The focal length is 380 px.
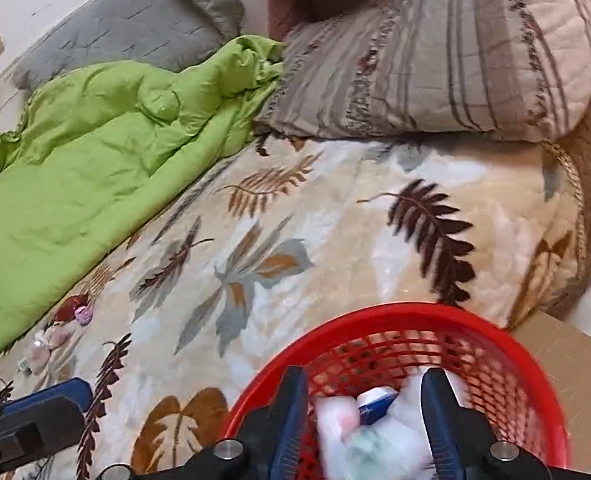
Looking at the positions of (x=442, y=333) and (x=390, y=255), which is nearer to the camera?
(x=442, y=333)

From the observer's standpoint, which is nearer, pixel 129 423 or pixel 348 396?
pixel 348 396

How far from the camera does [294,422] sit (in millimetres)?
96

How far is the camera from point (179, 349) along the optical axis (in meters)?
0.343

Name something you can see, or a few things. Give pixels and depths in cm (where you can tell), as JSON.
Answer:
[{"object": "green quilt", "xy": [89, 160], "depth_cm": 78.6}, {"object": "striped pillow", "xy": [431, 54], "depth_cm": 34.6}, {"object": "red mesh basket", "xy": [400, 312]}, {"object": "leaf-patterned blanket", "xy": [307, 234], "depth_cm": 37.2}]

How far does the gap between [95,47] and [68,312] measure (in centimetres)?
69.7

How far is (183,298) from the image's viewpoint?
0.414 m

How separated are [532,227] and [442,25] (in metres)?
0.227

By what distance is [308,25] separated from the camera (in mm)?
832

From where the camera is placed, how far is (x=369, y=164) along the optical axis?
41.2cm

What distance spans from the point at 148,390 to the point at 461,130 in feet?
1.281

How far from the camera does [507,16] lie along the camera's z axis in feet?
0.839

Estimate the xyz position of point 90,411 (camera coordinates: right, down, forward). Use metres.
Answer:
(-0.232, 0.174, 0.342)

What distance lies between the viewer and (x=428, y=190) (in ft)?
1.091

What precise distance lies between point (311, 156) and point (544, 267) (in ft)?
1.119

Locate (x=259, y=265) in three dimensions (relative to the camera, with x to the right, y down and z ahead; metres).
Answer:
(-0.037, 0.025, 0.381)

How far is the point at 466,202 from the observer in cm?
30.6

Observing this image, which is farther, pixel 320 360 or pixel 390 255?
pixel 390 255
